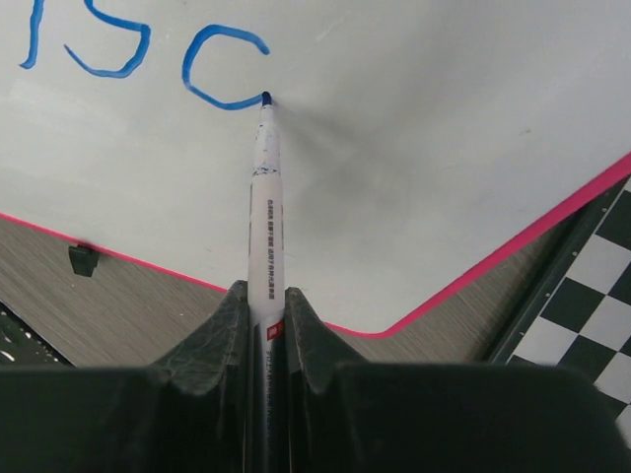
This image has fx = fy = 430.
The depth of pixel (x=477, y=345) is 36.7 cm.
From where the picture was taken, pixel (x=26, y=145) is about 21.0 cm away.
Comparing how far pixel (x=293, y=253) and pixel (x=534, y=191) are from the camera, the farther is pixel (x=293, y=253).
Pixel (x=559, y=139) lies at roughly 13.6 cm from the camera.
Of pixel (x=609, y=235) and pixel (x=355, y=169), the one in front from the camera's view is pixel (x=355, y=169).
